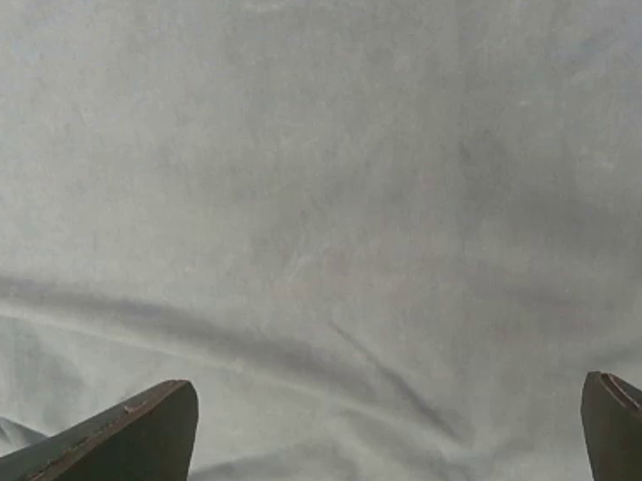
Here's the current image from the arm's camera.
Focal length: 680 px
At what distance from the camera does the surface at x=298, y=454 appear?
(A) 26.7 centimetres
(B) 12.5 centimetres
(A) 26.7 centimetres
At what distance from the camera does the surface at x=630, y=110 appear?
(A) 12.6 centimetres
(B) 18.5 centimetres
(B) 18.5 centimetres
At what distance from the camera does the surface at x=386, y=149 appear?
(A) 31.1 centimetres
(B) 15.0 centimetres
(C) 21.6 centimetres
(C) 21.6 centimetres
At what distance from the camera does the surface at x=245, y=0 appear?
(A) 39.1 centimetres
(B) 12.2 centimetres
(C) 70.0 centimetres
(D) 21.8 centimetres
(D) 21.8 centimetres
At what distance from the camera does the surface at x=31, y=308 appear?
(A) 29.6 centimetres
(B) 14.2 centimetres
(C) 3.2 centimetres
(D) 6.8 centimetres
(A) 29.6 centimetres
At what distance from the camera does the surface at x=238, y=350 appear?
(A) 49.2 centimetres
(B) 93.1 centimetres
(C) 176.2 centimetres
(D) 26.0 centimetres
(D) 26.0 centimetres
